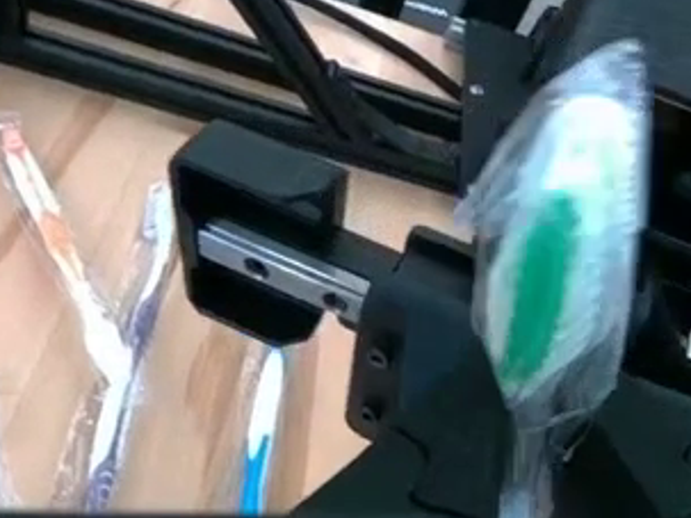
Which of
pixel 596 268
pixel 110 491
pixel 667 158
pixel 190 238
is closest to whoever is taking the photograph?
pixel 596 268

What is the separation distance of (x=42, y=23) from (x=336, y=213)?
0.395m

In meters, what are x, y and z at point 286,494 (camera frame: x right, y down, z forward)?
(-0.026, 0.110, 0.358)

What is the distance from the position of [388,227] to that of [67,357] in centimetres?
20.0

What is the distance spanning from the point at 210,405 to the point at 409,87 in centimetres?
27.9

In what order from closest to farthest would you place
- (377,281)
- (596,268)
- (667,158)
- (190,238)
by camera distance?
1. (596,268)
2. (667,158)
3. (377,281)
4. (190,238)

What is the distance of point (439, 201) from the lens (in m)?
0.501

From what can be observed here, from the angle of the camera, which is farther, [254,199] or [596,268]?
[254,199]

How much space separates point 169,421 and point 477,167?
0.257 metres

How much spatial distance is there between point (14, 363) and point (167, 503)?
97mm

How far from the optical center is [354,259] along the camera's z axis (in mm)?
170

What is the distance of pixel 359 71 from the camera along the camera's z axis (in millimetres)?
532

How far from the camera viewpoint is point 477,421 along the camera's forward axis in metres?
0.076

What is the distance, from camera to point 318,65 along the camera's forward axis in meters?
0.453

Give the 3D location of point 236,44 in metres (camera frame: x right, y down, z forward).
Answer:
(-0.073, -0.146, 0.515)

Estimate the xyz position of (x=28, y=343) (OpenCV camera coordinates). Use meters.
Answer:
(-0.147, 0.039, 0.375)

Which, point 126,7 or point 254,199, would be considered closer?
point 254,199

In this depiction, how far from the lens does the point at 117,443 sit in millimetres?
353

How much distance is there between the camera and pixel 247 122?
0.490 m

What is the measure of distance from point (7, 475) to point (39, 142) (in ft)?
0.639

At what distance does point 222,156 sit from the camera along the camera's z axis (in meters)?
0.163

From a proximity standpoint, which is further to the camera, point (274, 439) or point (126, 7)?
point (126, 7)

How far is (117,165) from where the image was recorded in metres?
0.451
